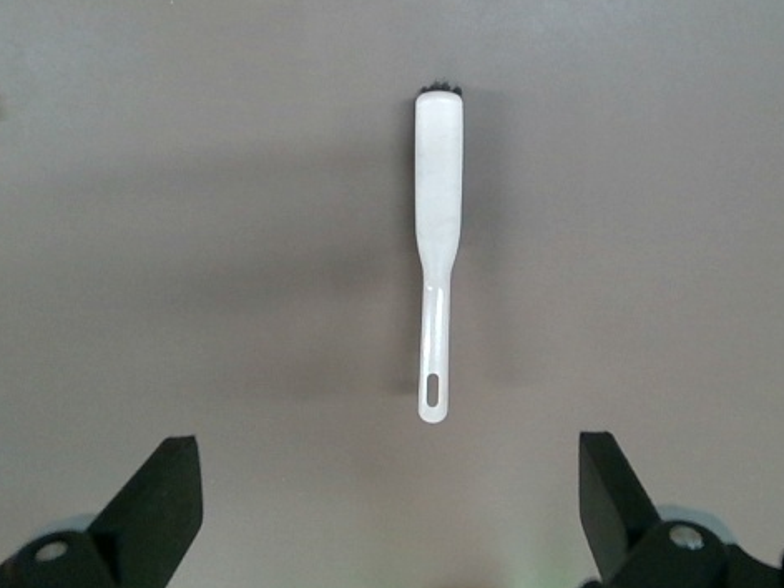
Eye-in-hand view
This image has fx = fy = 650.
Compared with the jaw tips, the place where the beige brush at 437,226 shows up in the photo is higher.
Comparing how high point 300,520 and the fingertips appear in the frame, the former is lower.
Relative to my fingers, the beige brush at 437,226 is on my right.
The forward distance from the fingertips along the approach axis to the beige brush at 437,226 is 15.2 inches.
